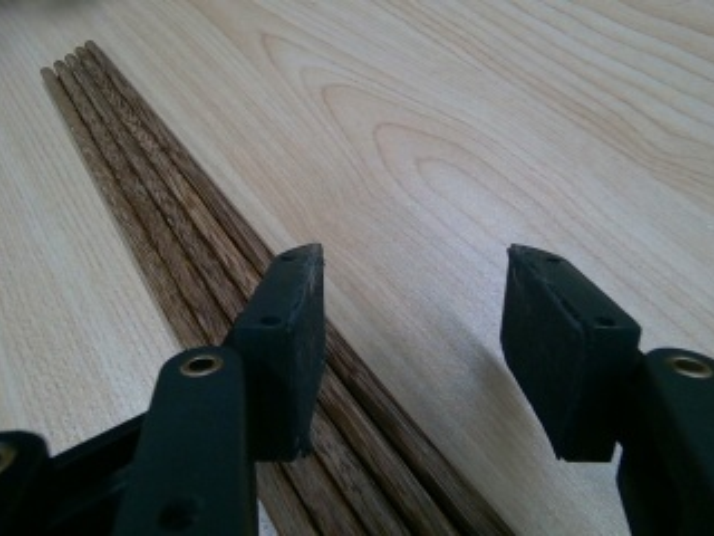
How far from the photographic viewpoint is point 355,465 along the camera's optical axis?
103 millimetres

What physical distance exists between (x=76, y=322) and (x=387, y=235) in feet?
0.289

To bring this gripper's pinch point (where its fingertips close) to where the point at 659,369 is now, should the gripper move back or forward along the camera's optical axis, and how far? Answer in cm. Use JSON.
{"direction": "back", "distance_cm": 4.8}

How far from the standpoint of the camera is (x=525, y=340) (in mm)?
86

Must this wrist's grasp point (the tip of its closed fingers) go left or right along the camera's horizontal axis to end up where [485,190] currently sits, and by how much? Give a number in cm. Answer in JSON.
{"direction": "right", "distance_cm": 2.4}

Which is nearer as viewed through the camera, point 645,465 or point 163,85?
point 645,465

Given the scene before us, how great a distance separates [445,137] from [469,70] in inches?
1.38

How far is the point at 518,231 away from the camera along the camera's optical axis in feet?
0.431

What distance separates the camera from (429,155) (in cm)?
15.1

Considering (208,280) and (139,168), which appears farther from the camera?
(139,168)

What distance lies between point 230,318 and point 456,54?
0.125 meters

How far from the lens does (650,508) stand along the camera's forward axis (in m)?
0.061

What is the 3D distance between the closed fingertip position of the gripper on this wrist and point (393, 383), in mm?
21

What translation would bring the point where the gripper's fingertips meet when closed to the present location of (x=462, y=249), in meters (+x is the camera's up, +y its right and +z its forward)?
(0.012, 0.015, 0.019)

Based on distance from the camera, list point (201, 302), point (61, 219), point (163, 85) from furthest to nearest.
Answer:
point (163, 85) > point (61, 219) > point (201, 302)

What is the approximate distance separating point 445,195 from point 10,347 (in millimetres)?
127

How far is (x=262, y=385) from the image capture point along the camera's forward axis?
7.2 centimetres

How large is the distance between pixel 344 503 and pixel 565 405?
0.170ft

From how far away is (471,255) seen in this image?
0.424 feet

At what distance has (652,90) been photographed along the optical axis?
0.154 meters

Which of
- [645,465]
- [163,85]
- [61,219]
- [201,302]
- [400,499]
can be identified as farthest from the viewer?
[163,85]

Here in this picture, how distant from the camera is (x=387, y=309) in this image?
124 mm

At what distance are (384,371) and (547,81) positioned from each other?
11.6 cm

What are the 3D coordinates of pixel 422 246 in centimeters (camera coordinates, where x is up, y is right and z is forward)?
(0.6, 1.8, 13.3)

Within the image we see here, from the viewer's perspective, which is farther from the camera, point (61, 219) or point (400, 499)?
point (61, 219)

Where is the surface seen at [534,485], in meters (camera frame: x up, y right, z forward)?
(-0.045, 0.036, 0.098)

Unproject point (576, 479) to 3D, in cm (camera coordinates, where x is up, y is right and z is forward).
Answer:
(-4.3, 4.5, 9.7)
